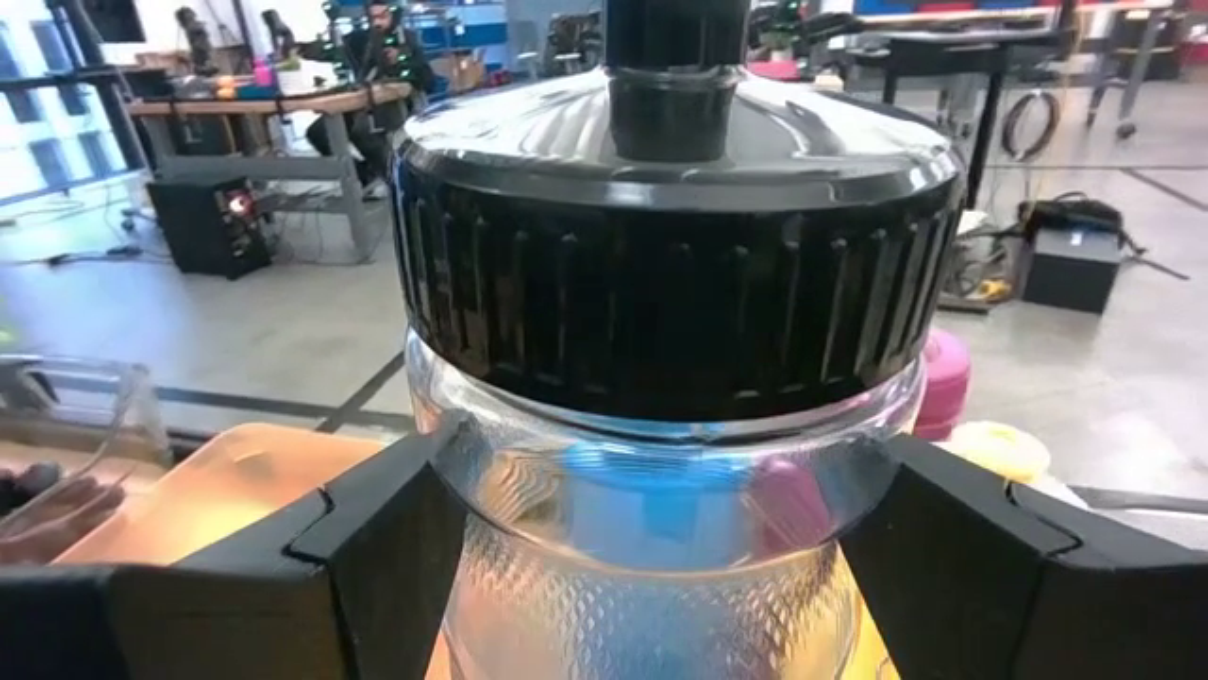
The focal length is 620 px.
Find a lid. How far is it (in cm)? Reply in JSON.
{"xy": [676, 218], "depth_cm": 4.9}
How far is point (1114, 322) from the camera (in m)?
2.27
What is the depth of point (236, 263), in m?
3.18
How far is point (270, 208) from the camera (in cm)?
331.9
